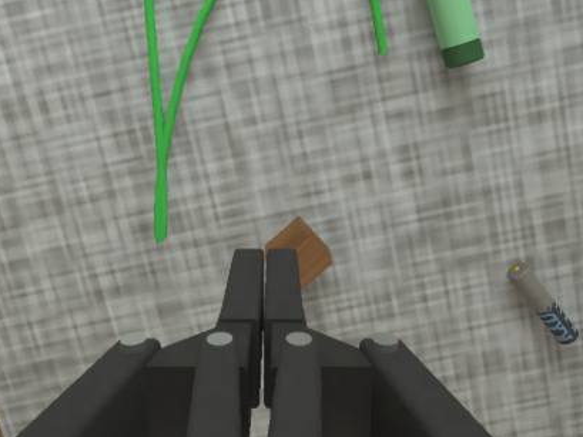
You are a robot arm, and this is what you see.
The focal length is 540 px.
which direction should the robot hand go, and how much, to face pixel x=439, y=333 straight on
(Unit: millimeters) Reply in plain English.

84mm to the right and 73mm down in the end effector's frame.

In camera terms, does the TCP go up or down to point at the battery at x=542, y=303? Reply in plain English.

Shift down, then it points at the battery at x=542, y=303.

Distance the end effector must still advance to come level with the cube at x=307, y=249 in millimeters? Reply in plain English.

88mm ahead.

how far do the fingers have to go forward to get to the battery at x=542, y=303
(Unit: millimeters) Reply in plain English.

Around 98mm to go.

